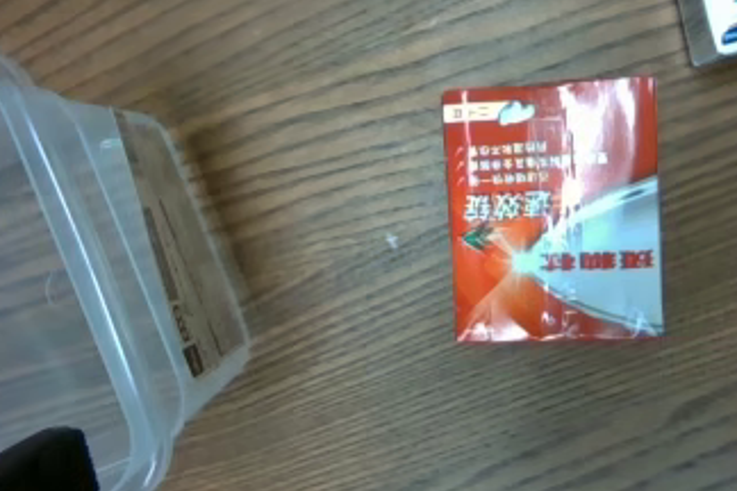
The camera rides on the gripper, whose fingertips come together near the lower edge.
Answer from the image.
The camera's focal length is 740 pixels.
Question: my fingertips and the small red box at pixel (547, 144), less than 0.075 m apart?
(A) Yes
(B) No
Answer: B

